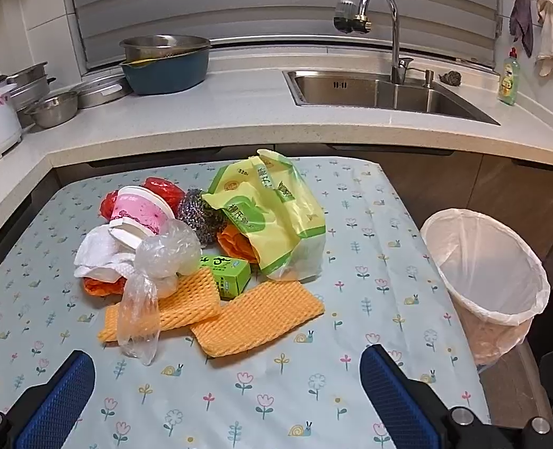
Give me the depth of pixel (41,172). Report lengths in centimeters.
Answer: approximately 56.1 centimeters
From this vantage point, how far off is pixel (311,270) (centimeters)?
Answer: approximately 36.5 centimeters
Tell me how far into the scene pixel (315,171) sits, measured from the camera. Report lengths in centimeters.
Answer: approximately 58.3 centimeters
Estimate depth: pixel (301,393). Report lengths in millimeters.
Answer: approximately 266 millimeters
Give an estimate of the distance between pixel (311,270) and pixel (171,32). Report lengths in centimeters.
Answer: approximately 104.0 centimeters
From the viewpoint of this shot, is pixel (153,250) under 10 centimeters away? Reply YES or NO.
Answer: NO
